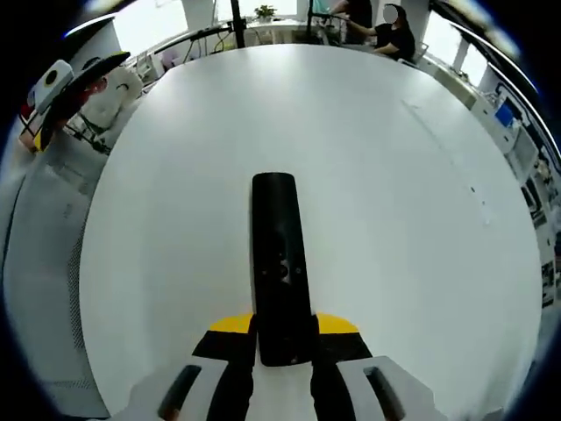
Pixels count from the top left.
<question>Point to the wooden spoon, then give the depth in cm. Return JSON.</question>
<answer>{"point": null, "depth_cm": null}</answer>
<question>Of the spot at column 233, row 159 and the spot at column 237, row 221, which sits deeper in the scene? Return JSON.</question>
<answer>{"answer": "spot at column 233, row 159"}</answer>
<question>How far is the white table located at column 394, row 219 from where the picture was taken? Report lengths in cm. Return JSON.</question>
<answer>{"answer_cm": 16.0}</answer>
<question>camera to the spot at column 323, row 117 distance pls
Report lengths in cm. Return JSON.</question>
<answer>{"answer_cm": 22.0}</answer>
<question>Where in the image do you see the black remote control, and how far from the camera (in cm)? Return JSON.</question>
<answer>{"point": [279, 263], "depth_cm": 12.7}</answer>
